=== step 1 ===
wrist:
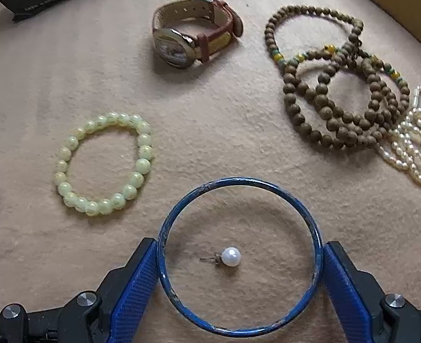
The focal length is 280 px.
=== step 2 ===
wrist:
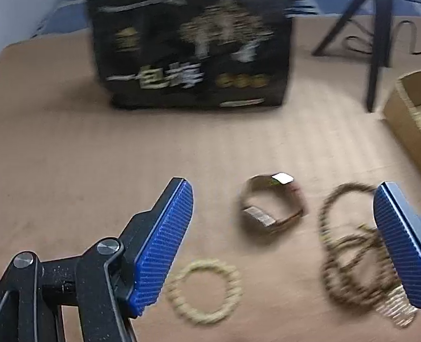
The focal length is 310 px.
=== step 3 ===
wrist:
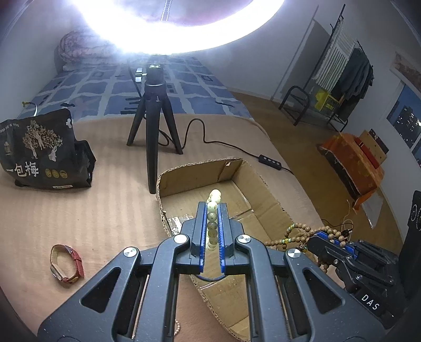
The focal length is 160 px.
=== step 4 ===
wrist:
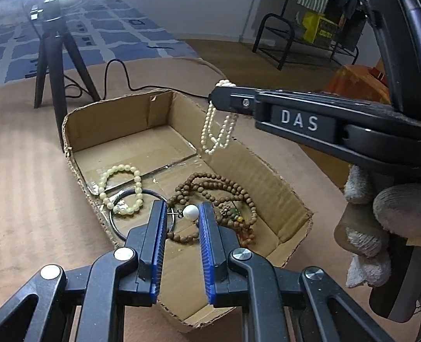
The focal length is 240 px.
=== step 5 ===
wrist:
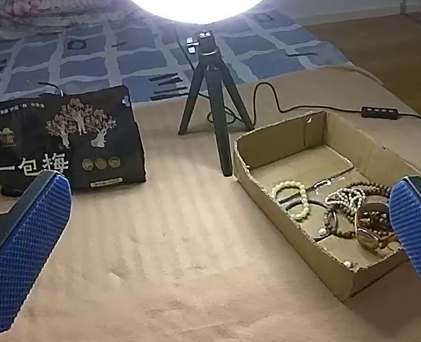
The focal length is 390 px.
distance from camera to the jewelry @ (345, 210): 47.6 centimeters.
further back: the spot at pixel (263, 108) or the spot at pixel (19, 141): The spot at pixel (263, 108).
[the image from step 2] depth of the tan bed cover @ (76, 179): 34.0 centimeters.
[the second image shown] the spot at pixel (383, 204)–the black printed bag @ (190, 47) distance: 28.6 centimeters.
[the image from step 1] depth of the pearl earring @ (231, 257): 11.7 centimeters.
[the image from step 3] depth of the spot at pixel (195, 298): 17.1 centimeters.
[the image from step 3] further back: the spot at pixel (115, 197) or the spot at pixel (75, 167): The spot at pixel (115, 197).
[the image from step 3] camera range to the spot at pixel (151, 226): 22.8 centimeters.
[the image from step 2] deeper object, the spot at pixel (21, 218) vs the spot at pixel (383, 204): The spot at pixel (21, 218).
